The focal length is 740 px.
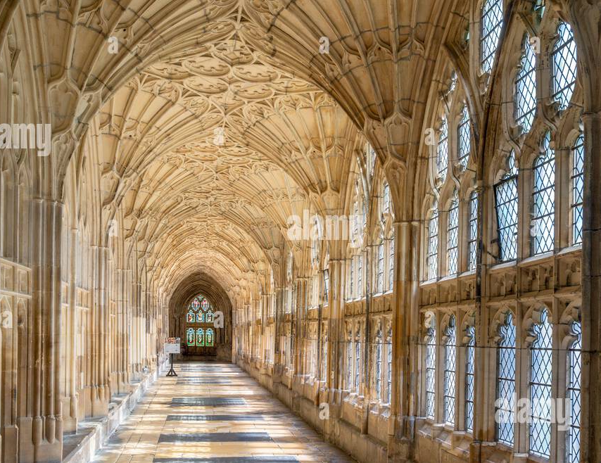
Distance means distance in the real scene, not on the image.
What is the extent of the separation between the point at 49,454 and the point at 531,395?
7.88 m

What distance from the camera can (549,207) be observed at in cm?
859

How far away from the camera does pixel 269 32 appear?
14.9m

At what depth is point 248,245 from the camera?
141ft

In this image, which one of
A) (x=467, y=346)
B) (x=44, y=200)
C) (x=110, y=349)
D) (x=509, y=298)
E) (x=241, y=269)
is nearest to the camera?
(x=509, y=298)

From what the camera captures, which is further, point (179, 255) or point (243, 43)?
point (179, 255)

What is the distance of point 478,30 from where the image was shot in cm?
1099

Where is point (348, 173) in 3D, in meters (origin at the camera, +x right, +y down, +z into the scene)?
(1.35, -1.61, 20.53)

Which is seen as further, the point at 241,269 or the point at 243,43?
the point at 241,269

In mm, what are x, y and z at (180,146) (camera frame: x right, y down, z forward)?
(-3961, -2795, 24657)

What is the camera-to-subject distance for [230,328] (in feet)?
233

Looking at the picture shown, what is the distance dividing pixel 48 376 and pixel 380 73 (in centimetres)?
801

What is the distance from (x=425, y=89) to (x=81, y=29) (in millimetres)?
6086

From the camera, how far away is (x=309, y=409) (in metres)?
22.2

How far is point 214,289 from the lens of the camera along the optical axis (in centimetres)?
7284

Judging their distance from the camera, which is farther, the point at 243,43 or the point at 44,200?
the point at 243,43

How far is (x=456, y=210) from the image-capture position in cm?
1210

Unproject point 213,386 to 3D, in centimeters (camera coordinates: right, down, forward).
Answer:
(-422, 756, 3573)

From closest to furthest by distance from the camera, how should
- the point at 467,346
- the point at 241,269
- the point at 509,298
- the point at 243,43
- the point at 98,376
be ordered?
the point at 509,298 < the point at 467,346 < the point at 243,43 < the point at 98,376 < the point at 241,269

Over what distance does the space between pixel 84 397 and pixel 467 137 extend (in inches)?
474

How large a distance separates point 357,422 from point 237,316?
1687 inches

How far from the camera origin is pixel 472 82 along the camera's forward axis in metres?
10.9

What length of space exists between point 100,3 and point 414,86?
5.58m
